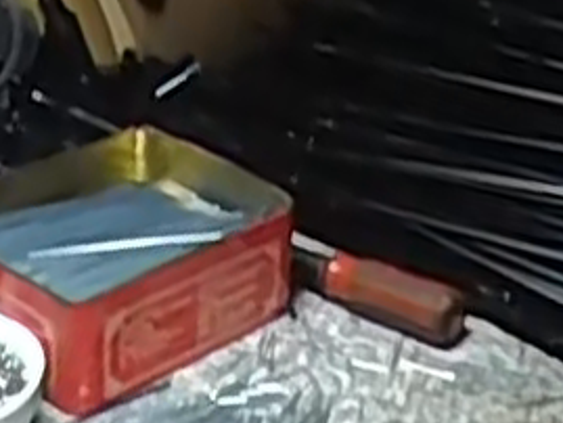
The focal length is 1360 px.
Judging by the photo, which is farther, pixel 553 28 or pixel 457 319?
pixel 553 28

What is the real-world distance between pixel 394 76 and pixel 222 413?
208 mm

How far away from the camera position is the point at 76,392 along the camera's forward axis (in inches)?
19.20

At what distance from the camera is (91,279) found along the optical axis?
0.522 meters

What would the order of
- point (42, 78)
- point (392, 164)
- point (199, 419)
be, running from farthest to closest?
point (42, 78) > point (392, 164) > point (199, 419)

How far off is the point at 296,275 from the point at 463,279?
0.069 meters

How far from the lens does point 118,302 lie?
0.484 metres

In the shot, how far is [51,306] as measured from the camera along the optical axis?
0.478 m

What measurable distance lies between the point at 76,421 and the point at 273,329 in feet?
0.327

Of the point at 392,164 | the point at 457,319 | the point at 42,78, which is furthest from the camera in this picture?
the point at 42,78

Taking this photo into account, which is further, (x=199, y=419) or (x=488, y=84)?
(x=488, y=84)

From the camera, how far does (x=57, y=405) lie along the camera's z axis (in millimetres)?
492

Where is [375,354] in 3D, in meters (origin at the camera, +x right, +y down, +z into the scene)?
(0.037, 0.056, 0.538)

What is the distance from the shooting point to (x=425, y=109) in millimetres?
627

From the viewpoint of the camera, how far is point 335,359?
21.04 inches

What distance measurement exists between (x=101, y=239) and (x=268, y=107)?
5.95 inches

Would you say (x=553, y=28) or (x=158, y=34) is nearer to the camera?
(x=553, y=28)

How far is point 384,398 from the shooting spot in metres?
0.517

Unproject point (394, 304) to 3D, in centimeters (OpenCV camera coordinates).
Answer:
(4.5, 3.7, 55.0)

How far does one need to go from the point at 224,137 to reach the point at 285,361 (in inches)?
5.58

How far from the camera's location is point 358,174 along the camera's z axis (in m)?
0.601

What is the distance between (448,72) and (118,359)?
228mm

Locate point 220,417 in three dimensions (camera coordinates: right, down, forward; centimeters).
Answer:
(-2.2, 7.5, 49.6)
